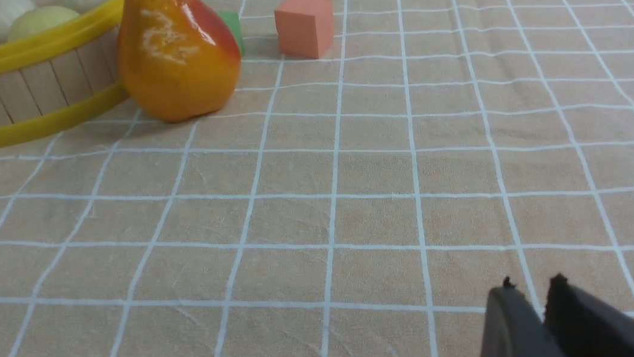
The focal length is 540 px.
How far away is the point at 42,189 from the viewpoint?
33.9 centimetres

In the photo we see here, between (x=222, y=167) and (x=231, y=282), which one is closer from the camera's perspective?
(x=231, y=282)

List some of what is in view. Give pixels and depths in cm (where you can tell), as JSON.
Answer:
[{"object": "green cube", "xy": [234, 27]}, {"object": "basket", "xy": [11, 95], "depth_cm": 35.4}]

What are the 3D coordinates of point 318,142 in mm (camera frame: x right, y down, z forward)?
(1, -23, 354)

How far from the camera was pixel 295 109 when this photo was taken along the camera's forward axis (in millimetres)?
384

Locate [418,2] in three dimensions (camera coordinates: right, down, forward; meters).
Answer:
(0.091, -0.157, 0.495)

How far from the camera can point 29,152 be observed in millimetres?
370

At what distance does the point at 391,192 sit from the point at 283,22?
18.6cm

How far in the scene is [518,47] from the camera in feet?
1.39

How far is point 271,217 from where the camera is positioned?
1.003 feet

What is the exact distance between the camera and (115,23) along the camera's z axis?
0.38 m

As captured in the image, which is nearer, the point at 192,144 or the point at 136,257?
the point at 136,257

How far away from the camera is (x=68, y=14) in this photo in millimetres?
380

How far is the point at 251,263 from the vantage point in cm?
28.1

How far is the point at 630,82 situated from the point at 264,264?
28.3 centimetres

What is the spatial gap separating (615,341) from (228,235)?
0.23 m

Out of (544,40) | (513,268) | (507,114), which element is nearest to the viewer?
(513,268)

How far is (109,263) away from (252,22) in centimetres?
28.2
